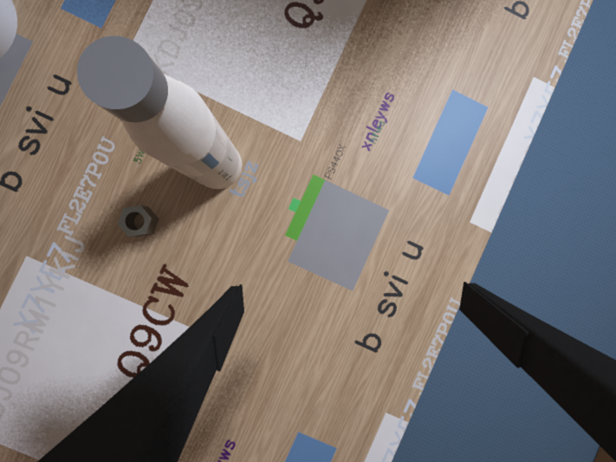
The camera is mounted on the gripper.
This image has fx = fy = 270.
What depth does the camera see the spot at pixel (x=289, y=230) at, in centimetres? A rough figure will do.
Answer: It's about 26 centimetres away.
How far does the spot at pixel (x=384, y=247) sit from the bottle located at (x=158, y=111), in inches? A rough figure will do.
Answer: ~8 inches
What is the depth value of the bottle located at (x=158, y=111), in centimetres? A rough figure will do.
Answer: It's 12 centimetres away.
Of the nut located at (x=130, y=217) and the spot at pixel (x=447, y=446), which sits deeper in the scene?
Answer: That's the spot at pixel (x=447, y=446).
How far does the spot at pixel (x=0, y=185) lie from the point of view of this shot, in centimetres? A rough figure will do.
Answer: That's 25 centimetres.
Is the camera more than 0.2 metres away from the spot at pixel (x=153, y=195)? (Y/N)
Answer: Y.
